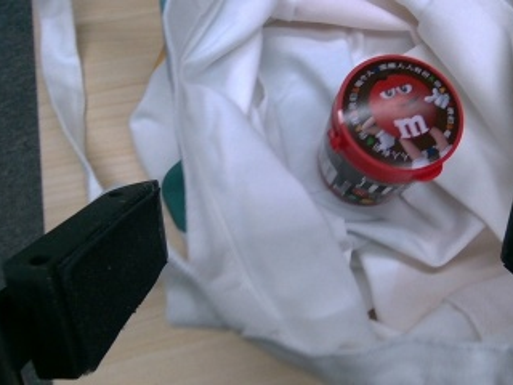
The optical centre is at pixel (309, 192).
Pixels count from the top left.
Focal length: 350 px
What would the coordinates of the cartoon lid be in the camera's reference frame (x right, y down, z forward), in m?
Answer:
(0.043, -0.039, 0.169)
